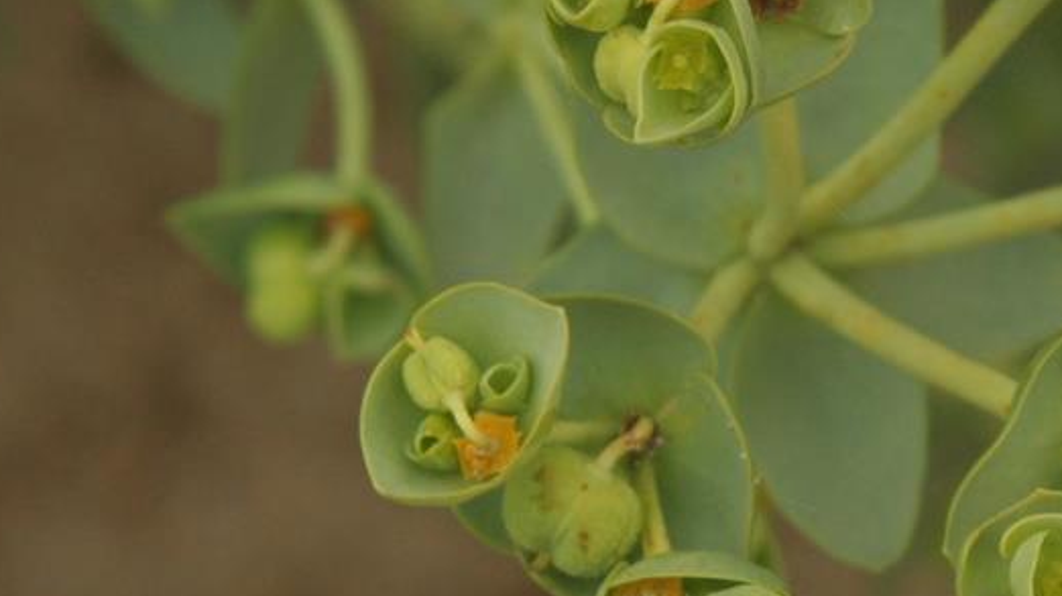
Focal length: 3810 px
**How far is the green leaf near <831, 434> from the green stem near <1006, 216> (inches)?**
0.5 in

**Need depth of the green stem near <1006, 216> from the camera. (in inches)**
6.4 in

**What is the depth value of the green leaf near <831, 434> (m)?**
0.169 m

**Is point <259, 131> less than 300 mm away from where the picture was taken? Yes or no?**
Yes

